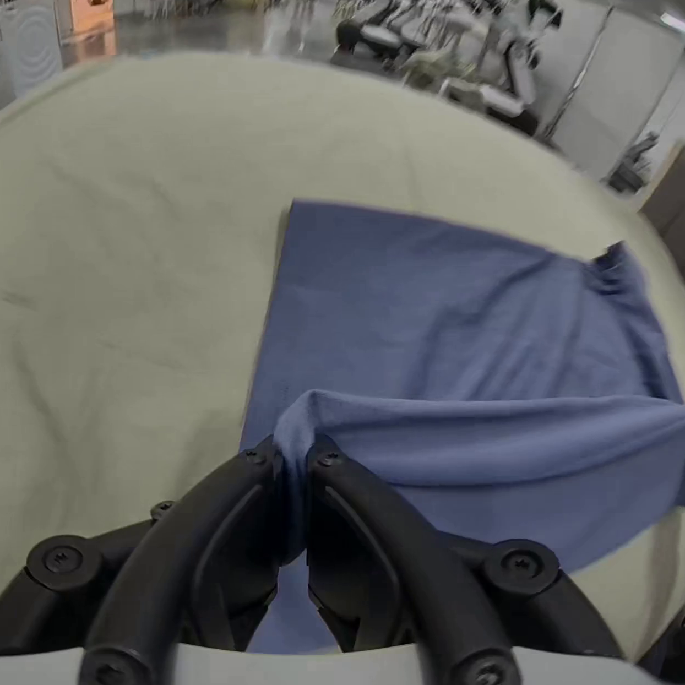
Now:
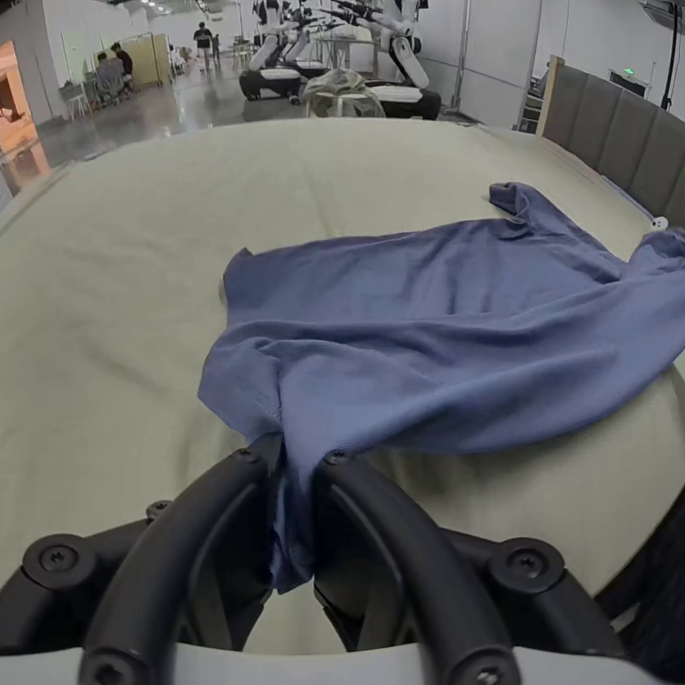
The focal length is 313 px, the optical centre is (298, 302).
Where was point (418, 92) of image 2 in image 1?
[519, 105]
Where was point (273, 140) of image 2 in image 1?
[370, 97]
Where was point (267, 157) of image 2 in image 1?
[360, 116]
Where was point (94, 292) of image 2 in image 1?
[53, 250]
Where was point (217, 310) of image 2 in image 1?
[220, 368]
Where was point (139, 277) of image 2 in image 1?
[119, 248]
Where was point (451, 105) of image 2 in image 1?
[544, 131]
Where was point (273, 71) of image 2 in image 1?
[375, 30]
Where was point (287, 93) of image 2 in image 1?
[383, 56]
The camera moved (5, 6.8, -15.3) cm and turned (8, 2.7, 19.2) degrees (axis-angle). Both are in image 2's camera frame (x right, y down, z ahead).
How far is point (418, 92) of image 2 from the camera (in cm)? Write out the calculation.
Same point in image 1: (519, 105)
Lens distortion: too large to triangulate
Estimated depth ≈ 206.6 cm
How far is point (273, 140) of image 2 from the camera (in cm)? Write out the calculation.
Same point in image 1: (370, 97)
Lens distortion: too large to triangulate
Estimated depth ≈ 71.3 cm
